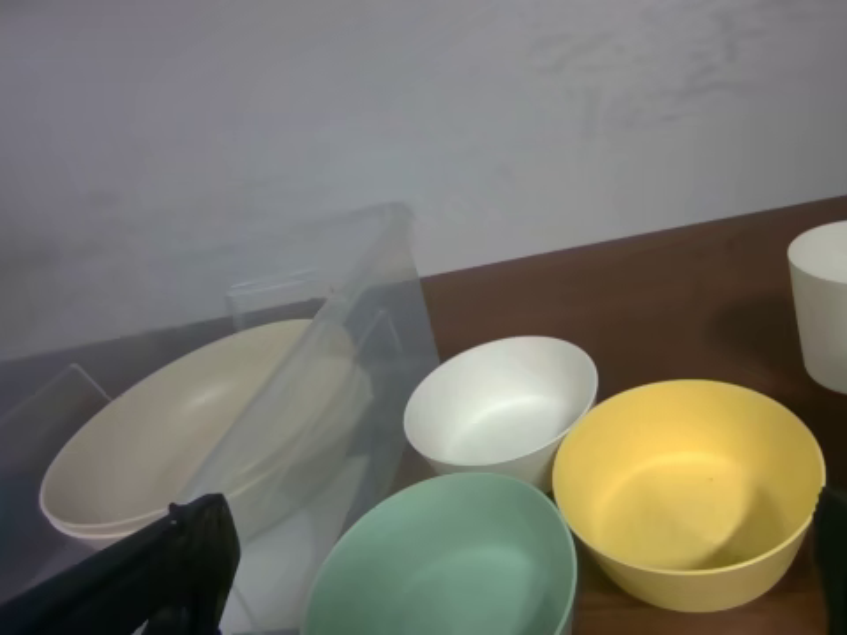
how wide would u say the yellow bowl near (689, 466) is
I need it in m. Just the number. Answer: 0.117
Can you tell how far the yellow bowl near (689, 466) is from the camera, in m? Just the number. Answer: 0.316
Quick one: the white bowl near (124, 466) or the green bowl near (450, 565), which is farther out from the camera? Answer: white bowl
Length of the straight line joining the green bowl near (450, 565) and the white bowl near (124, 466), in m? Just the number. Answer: 0.258
